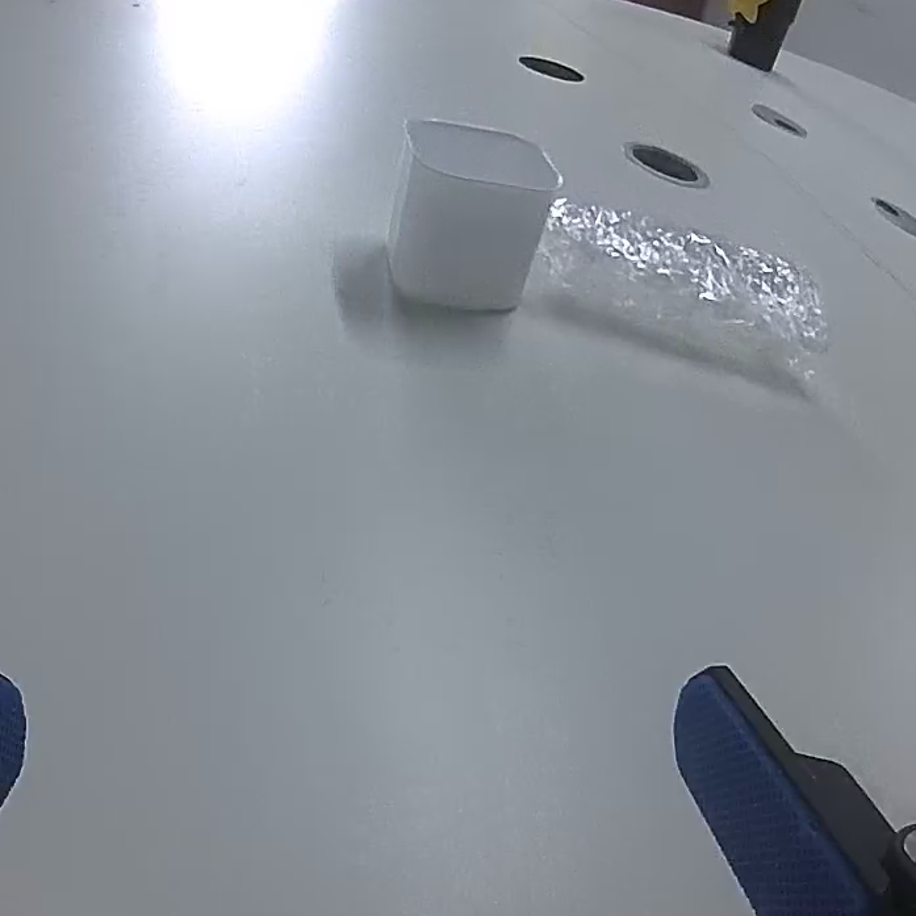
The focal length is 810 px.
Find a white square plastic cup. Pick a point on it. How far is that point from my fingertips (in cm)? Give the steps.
Where the fingertips would meet: pixel (346, 668), depth ≈ 13.1 cm
White square plastic cup: pixel (471, 201), depth ≈ 29.0 cm
Ahead = object depth − fingertip depth = 29.0 − 13.1 = 15.9 cm
Right of the fingertips ≈ 4.6 cm
Down from the fingertips ≈ -13.0 cm
Total distance = √(ahead² + right² + down²) = √(15.9² + 4.6² + (-13.0)²) = 21.0 cm
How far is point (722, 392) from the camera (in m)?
0.313
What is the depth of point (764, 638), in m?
0.224
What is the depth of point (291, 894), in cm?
15.4
